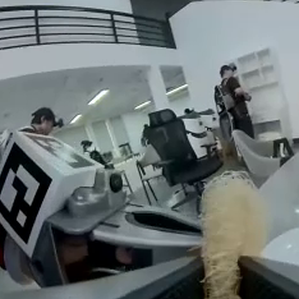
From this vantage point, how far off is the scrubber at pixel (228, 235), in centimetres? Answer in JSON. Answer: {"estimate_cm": 9.9}
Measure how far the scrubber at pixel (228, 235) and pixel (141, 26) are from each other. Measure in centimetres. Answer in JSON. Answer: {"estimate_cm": 477.7}
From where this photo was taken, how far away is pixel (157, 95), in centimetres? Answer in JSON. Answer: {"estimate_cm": 409.6}
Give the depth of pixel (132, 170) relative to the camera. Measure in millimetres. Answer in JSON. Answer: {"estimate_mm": 3533}
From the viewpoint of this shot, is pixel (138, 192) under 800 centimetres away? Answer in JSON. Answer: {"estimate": true}
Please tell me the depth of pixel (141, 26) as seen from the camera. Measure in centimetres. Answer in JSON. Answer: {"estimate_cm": 401.3}
